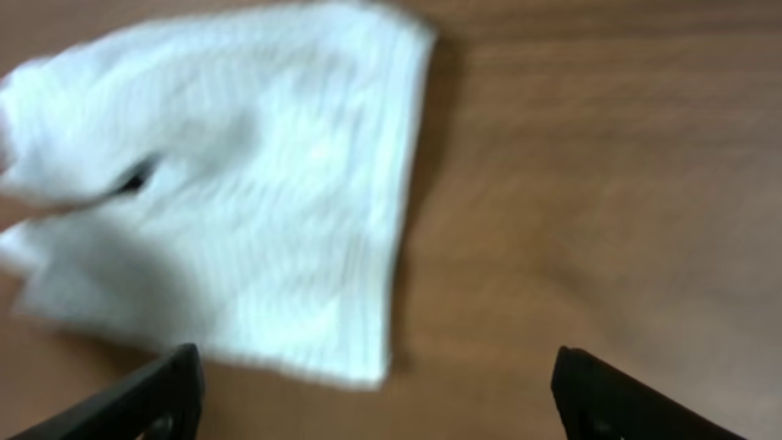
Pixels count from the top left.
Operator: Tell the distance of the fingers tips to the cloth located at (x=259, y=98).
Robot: About 16.4 cm
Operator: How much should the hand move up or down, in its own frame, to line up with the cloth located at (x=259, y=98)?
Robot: Up by 4.2 cm
